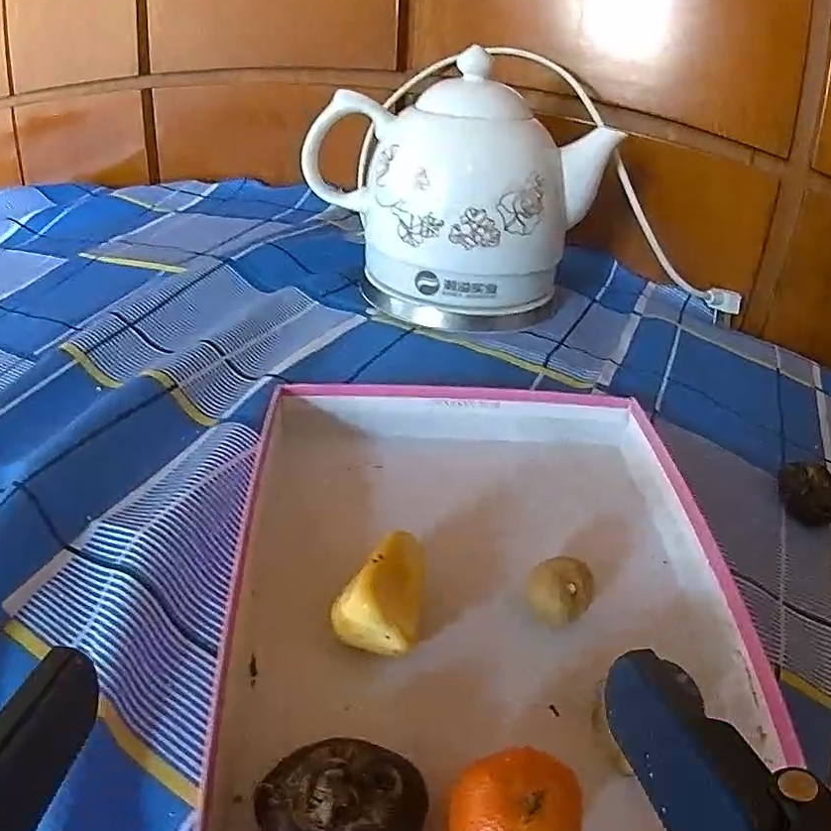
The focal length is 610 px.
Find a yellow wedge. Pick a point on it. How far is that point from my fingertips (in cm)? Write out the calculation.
Where the fingertips would meet: at (349, 631), depth ≈ 13.1 cm
Yellow wedge: at (381, 595), depth ≈ 19.3 cm
Ahead = object depth − fingertip depth = 19.3 − 13.1 = 6.2 cm
Right of the fingertips ≈ 1.0 cm
Down from the fingertips ≈ 0.4 cm
Distance = √(ahead² + right² + down²) = √(6.2² + 1.0² + 0.4²) = 6.3 cm
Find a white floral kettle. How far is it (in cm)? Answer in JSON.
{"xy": [460, 218], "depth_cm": 36.0}
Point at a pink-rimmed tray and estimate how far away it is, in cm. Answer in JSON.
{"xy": [703, 535], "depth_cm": 22.2}
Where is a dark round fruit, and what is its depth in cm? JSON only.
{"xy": [341, 813], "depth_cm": 14.4}
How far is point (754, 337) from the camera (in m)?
0.467
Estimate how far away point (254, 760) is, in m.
0.181
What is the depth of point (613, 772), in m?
0.174
